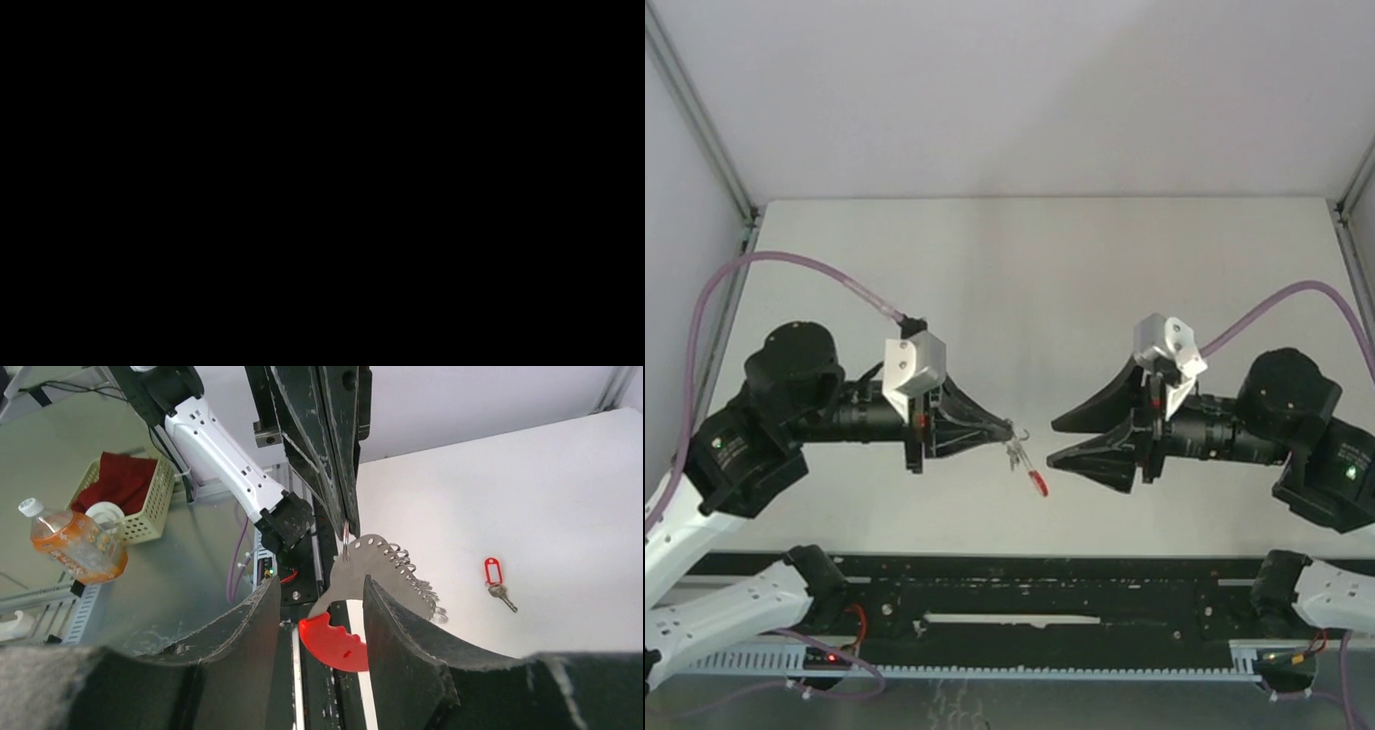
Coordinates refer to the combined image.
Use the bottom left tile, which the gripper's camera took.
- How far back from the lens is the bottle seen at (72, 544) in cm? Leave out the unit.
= 58.0
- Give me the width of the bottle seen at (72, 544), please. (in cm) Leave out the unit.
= 10.4
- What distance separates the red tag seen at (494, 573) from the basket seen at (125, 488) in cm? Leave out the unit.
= 83.0
